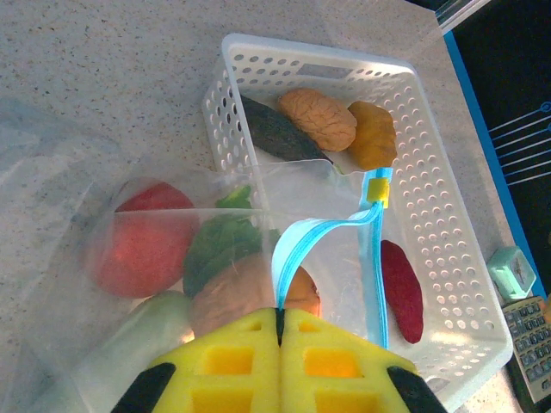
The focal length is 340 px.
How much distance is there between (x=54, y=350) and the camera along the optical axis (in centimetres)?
22.2

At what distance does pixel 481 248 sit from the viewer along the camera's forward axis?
516 millimetres

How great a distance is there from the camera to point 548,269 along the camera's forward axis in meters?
0.595

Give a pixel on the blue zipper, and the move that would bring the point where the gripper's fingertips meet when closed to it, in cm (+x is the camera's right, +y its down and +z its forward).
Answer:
(297, 249), offset (0.5, -2.2, 0.3)

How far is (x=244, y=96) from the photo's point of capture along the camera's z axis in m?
0.326

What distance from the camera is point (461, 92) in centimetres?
61.9

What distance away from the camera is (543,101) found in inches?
22.79

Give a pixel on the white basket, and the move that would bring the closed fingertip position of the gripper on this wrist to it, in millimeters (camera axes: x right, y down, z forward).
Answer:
(448, 215), offset (197, -23, 289)

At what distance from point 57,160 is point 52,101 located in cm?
4.9

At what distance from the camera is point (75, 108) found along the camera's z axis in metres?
0.268

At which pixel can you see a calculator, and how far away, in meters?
(532, 331), 0.488 meters

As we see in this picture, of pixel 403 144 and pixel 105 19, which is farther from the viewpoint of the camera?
pixel 403 144

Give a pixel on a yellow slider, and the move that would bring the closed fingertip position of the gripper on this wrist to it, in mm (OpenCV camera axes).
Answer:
[377, 190], offset (47, -41, 64)

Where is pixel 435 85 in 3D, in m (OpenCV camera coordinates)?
(0.277, -0.209, 0.577)

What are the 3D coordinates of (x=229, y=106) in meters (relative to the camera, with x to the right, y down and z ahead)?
(-0.036, -0.079, 0.265)

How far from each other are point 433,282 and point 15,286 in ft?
1.309

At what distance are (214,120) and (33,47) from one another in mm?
152

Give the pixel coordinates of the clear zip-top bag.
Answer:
[112, 206]

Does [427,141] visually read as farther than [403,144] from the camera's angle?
No

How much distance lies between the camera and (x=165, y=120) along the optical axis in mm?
306

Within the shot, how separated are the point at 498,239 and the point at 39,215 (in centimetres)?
62.4

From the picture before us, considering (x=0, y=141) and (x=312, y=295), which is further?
(x=0, y=141)

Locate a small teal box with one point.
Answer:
[511, 271]
